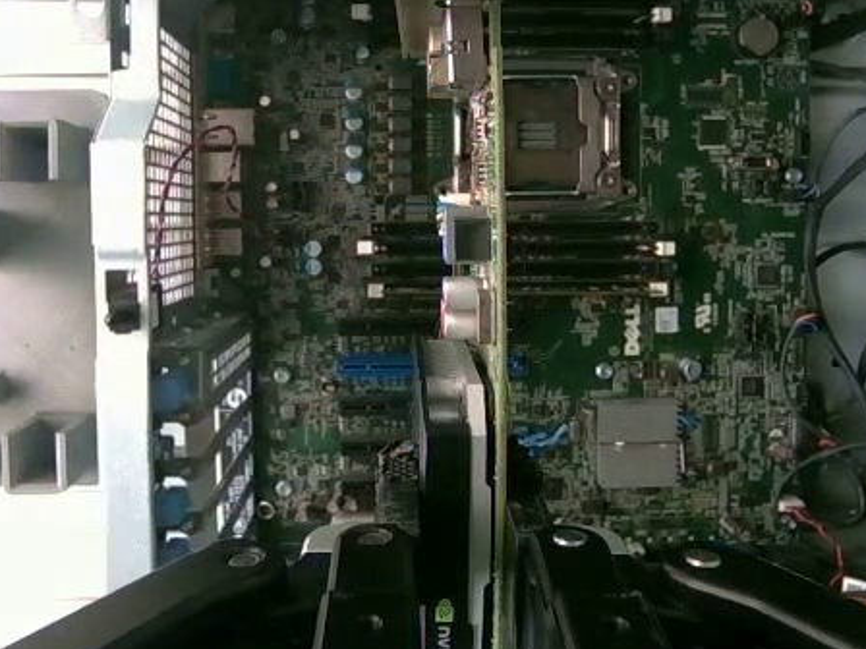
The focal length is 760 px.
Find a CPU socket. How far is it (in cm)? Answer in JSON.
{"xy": [561, 122], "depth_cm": 38.3}
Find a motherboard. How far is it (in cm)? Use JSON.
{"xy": [621, 174], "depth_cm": 38.9}
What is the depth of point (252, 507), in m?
0.382
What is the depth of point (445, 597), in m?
0.130
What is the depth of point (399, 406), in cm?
38.9
